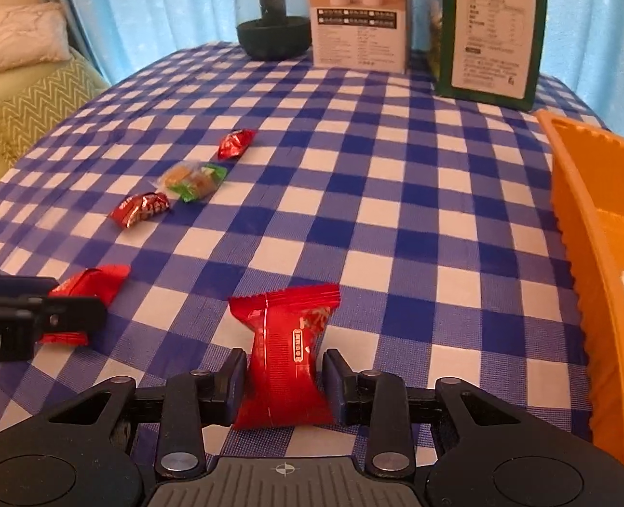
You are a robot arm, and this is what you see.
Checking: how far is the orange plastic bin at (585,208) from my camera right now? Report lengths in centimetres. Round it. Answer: 15 centimetres
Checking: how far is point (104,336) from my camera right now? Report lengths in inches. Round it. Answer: 7 inches
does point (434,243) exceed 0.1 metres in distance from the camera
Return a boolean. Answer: true
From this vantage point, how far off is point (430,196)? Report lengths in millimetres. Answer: 252 millimetres
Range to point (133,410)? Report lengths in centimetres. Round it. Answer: 8 centimetres
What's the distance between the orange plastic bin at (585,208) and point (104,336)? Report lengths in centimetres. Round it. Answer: 27 centimetres
